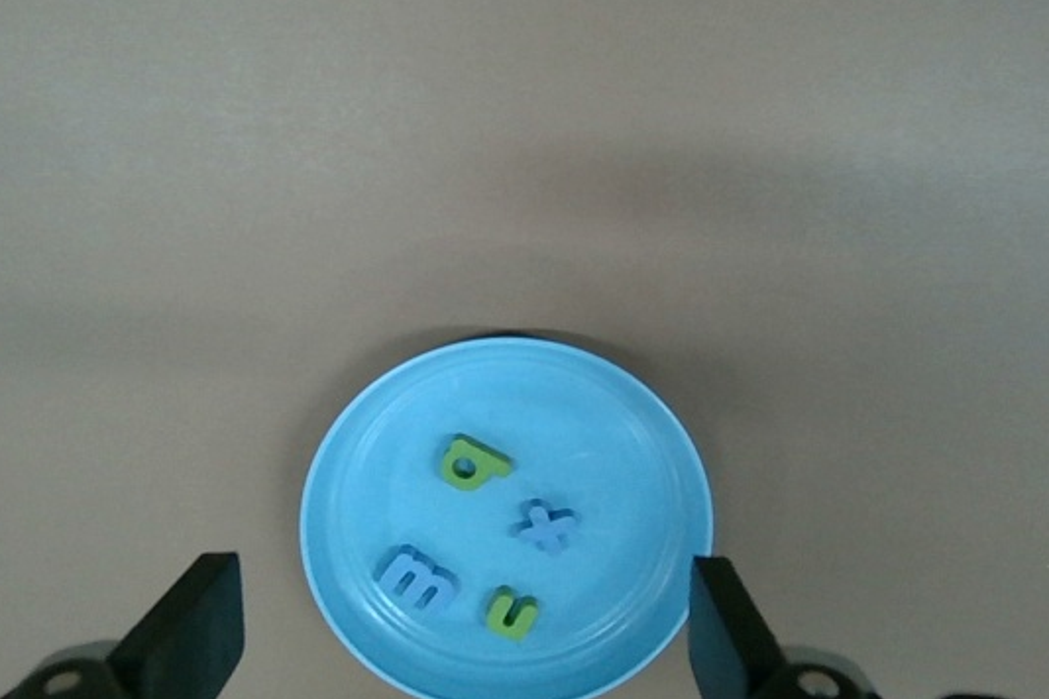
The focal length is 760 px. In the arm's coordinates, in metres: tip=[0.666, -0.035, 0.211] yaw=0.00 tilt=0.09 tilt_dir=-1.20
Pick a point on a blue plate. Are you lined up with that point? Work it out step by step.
Blue plate: pixel (509, 499)
Going straight down, the gripper lands at: (478, 368)
Error right in the picture ≈ 0.014 m
Error up in the picture ≈ -0.071 m
Picture right, in the arm's axes = (cos(yaw), sin(yaw)) = (cos(0.00), sin(0.00)) = (1.000, 0.000)
Picture up, in the arm's axes = (-sin(yaw), cos(yaw)) = (0.000, 1.000)
Move = error right · picture right + error up · picture up = 0.014 · (1.000, 0.000) + (-0.071) · (0.000, 1.000) = (0.014, -0.071) m
Target = tip + move = (0.666, -0.035) + (0.014, -0.071) = (0.680, -0.106) m
Distance to move = √(0.014² + (-0.071)²) = 0.072 m
Lined up (within 0.02 m)? 0.072 ≥ 0.02, so no
